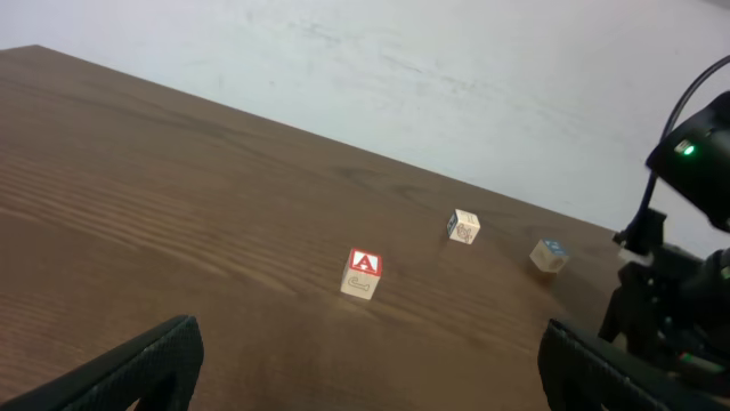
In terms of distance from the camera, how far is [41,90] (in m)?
0.465

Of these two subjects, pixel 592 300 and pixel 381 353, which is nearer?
pixel 381 353

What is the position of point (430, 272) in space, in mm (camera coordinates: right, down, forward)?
(67, 72, 402)

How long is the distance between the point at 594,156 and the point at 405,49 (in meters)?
0.370

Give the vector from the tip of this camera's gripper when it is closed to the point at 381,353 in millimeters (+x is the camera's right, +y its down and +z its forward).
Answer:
(11, 85, 202)

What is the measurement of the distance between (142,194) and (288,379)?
240 millimetres

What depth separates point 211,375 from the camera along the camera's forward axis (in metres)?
0.241

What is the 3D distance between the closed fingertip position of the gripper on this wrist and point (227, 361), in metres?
0.198

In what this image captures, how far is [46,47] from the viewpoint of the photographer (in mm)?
577

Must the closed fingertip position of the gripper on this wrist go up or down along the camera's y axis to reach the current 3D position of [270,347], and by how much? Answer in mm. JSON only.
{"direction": "down", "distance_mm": 71}

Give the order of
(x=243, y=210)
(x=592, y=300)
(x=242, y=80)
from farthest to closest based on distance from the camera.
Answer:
(x=242, y=80), (x=592, y=300), (x=243, y=210)

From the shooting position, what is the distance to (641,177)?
0.638 meters

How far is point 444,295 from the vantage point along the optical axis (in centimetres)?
37.9

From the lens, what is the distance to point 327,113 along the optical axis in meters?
0.622

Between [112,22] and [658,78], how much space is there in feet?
2.804

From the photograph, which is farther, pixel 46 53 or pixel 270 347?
pixel 46 53

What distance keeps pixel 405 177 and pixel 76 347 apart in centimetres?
44.6

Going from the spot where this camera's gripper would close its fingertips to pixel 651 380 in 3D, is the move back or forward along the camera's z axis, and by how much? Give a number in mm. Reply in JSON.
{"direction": "back", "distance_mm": 33}

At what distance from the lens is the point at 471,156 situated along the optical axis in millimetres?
642

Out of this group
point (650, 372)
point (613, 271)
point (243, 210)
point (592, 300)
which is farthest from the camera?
point (613, 271)

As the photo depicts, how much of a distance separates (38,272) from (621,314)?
0.424 m

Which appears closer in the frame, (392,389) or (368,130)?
(392,389)

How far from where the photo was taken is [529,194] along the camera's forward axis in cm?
66.6

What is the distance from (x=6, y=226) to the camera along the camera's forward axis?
28.7 cm

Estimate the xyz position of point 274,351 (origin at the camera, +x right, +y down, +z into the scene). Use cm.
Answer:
(-6.9, 10.6, 27.0)

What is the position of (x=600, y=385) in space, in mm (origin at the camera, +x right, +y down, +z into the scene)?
(45, 35, 71)

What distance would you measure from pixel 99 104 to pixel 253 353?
42.3 cm
